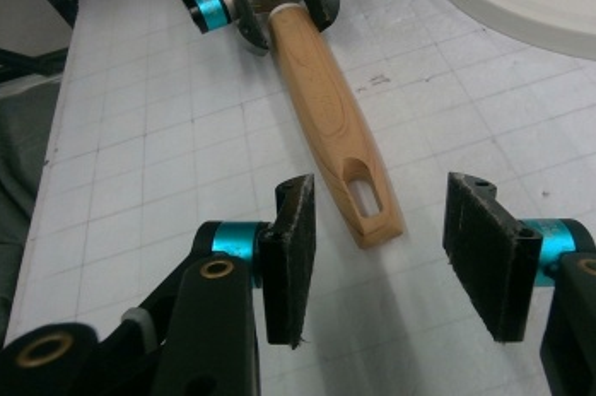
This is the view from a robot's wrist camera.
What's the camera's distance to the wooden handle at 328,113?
13.6 centimetres.

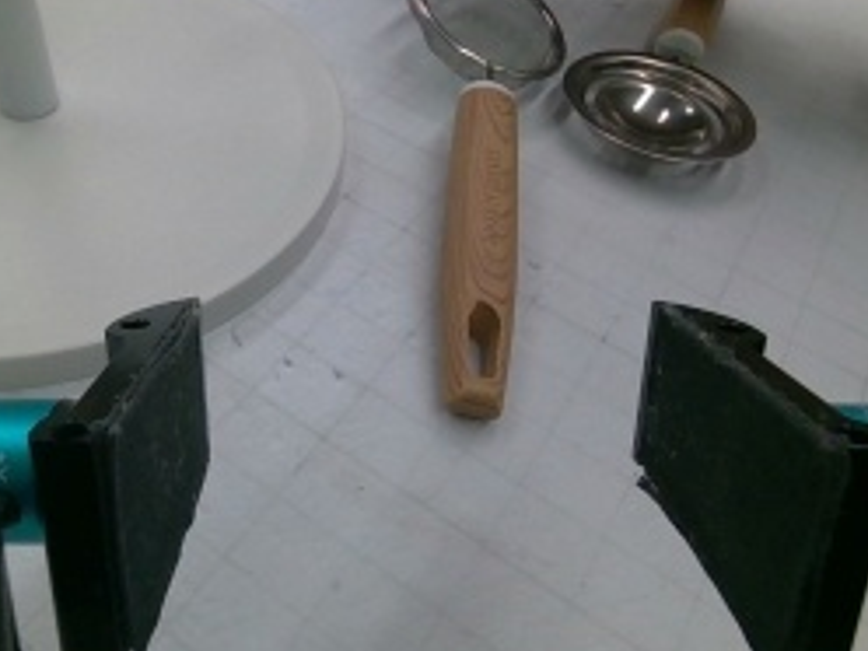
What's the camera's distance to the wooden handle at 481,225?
23.0 centimetres.

